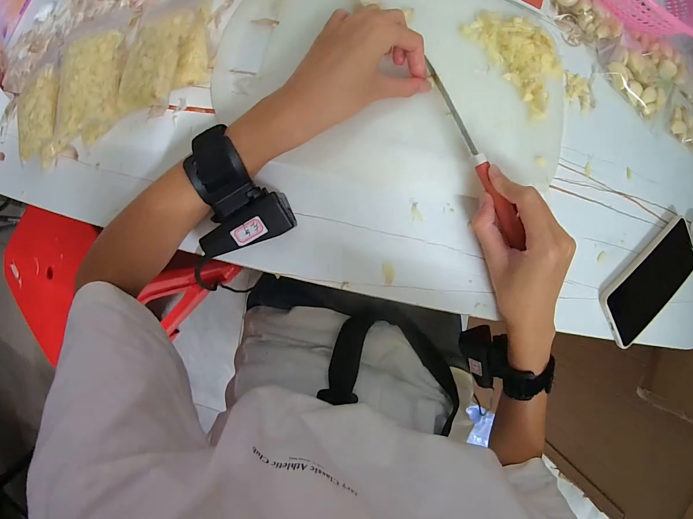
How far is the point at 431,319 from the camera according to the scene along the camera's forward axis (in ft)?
1.380

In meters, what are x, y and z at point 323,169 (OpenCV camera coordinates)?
(-0.019, -0.069, 0.270)

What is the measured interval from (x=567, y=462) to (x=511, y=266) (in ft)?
2.127

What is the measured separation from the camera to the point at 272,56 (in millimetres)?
264

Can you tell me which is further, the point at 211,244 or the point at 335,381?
the point at 335,381

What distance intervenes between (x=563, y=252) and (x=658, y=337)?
0.275m

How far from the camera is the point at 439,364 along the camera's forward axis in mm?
402

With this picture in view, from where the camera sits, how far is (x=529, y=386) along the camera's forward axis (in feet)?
0.892

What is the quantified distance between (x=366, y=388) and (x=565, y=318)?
0.738ft

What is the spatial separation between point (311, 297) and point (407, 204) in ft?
0.595

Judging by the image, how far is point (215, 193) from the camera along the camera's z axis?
22.4 centimetres

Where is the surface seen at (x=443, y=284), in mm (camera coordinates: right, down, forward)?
(80, 21, 289)

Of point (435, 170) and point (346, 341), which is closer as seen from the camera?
point (435, 170)

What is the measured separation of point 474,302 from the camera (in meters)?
0.290

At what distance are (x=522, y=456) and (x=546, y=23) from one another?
461 millimetres

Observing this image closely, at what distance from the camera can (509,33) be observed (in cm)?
25.4

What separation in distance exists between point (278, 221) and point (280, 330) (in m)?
0.193

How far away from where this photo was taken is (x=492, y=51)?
10.39 inches

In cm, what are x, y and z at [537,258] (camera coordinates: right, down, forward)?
(12.9, -0.1, 21.8)

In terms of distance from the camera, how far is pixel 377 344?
38.3 cm

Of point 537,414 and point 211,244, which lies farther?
point 537,414
